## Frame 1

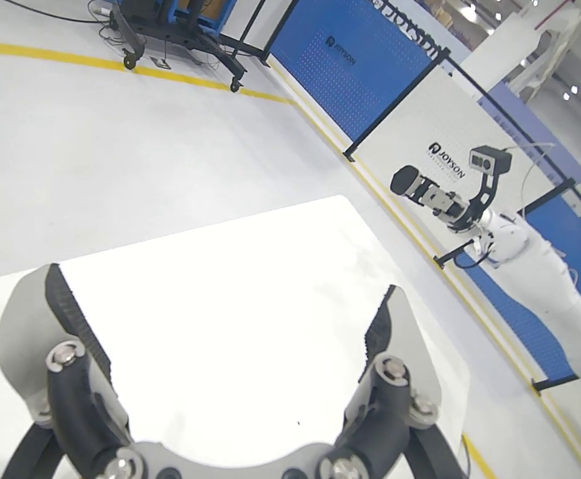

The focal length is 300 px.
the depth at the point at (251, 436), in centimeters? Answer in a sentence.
In this image, the depth of the point at (251, 436) is roughly 31 cm.

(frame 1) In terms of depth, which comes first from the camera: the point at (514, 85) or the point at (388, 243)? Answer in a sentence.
Comparing the point at (514, 85) with the point at (388, 243), the nearer to the camera is the point at (388, 243).

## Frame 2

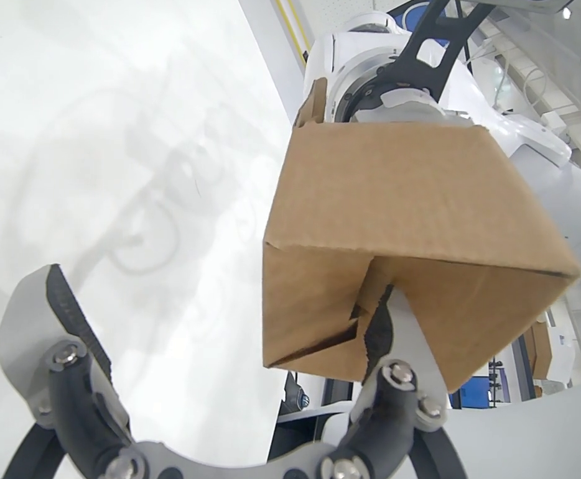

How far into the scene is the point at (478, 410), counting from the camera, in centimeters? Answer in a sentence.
From the viewpoint of this photo, the point at (478, 410) is 47 cm away.

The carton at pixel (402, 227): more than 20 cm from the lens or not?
no

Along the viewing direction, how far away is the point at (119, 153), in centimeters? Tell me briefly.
The point at (119, 153) sits 24 cm from the camera.

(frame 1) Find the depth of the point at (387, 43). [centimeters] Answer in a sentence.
From where the picture was taken, the point at (387, 43) is about 307 cm away.

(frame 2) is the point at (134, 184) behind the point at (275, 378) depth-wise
no

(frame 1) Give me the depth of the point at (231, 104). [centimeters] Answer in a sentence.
Seen from the camera, the point at (231, 104) lies at a depth of 240 cm.

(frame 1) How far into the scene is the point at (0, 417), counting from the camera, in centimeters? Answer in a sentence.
In camera coordinates, the point at (0, 417) has a depth of 17 cm.

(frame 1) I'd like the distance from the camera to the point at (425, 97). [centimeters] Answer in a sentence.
The distance from the camera to the point at (425, 97) is 301 cm.

